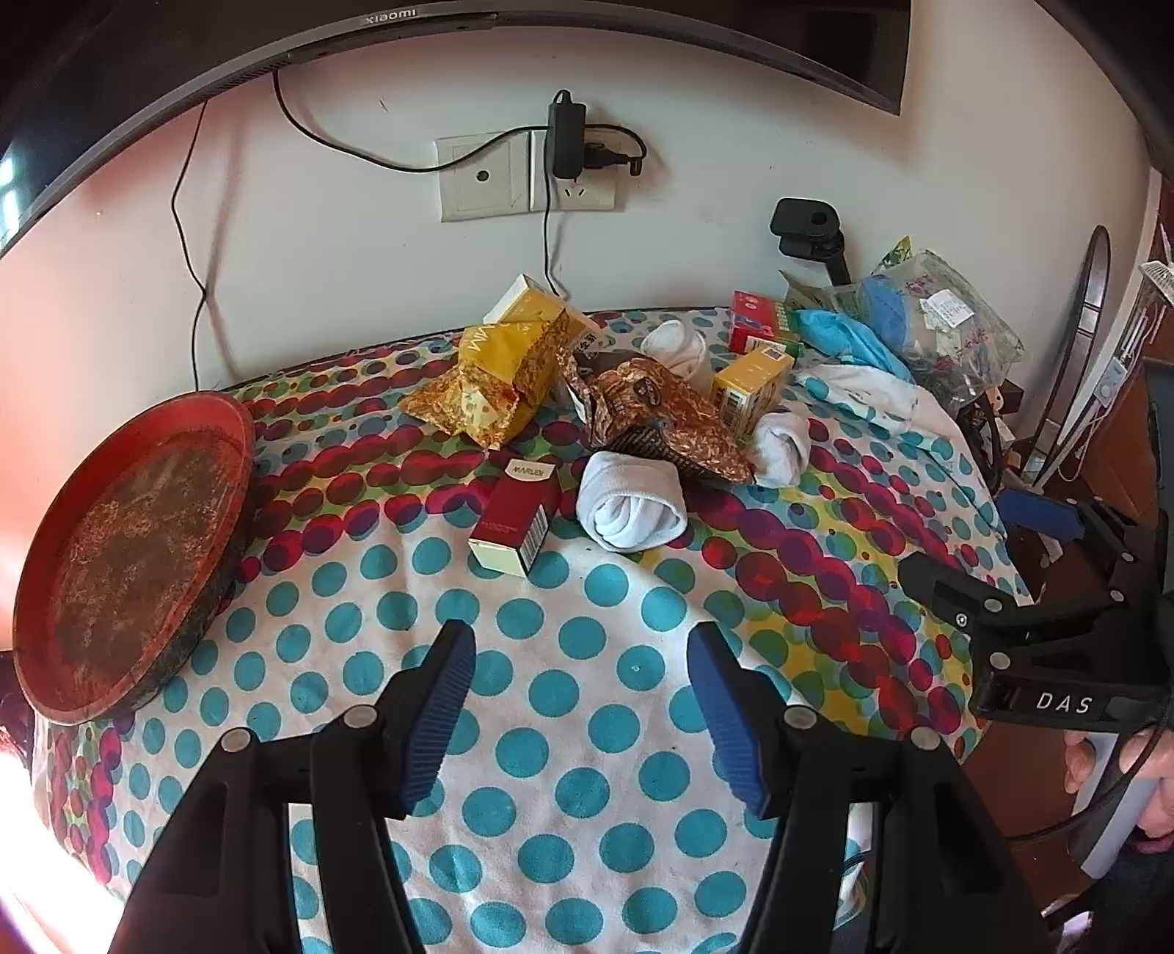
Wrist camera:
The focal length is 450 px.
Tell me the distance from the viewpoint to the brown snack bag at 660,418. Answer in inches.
10.1 inches.

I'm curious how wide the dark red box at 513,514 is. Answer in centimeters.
3.7 centimeters.

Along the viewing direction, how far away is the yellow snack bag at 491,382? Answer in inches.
11.4 inches.

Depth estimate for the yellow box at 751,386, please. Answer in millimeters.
291 millimeters.

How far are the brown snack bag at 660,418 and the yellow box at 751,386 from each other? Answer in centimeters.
8.7 centimeters.

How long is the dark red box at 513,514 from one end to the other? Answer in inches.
2.6 inches.

